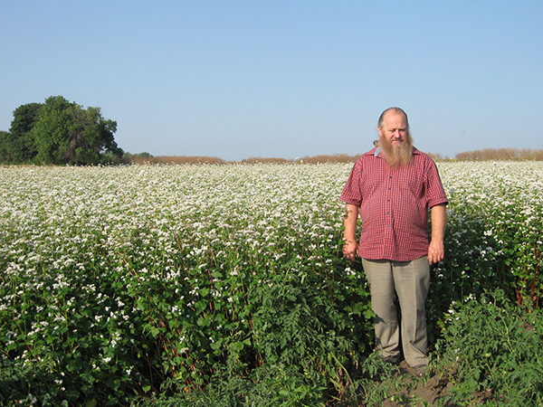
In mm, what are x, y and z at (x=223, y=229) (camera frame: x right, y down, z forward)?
(-497, 270, 4253)

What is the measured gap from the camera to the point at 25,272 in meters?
3.38

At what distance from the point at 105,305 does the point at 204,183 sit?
15.9 feet

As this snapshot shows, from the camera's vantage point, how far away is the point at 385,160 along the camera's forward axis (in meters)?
3.57

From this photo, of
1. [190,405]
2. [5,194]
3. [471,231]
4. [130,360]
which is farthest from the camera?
[5,194]

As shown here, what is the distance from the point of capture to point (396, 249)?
3460mm

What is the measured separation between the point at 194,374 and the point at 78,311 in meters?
1.11

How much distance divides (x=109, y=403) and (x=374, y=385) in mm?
2003

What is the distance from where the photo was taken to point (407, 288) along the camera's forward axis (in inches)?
139

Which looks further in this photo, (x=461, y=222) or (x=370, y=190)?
(x=461, y=222)

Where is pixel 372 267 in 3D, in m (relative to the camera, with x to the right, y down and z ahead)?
(0.89, 0.56, 3.63)

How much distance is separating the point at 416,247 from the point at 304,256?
990 mm

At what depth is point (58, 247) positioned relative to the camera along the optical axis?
12.9 feet

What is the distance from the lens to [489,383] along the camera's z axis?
303 cm

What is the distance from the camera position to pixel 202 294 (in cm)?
343

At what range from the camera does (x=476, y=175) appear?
22.9 feet

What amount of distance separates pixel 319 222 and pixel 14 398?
9.49ft

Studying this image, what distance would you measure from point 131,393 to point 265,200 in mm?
2538

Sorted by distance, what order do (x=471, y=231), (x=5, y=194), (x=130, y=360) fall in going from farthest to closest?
(x=5, y=194), (x=471, y=231), (x=130, y=360)

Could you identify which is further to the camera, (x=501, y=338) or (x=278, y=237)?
(x=278, y=237)

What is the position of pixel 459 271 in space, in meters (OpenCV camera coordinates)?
(1.90, 0.69, 4.17)

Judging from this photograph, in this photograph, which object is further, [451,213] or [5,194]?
[5,194]

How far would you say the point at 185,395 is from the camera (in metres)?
3.01
